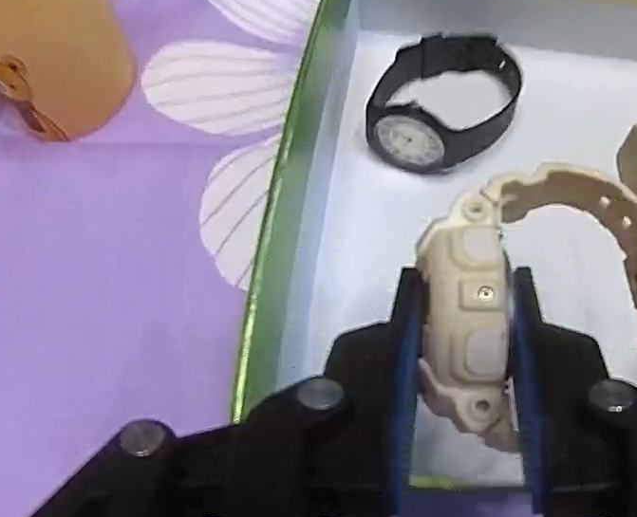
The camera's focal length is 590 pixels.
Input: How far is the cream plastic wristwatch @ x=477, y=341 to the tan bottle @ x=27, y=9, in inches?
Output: 8.2 inches
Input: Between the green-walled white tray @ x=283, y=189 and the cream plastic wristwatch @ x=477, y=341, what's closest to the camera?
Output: The cream plastic wristwatch
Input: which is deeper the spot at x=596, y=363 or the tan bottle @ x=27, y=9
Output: The tan bottle @ x=27, y=9
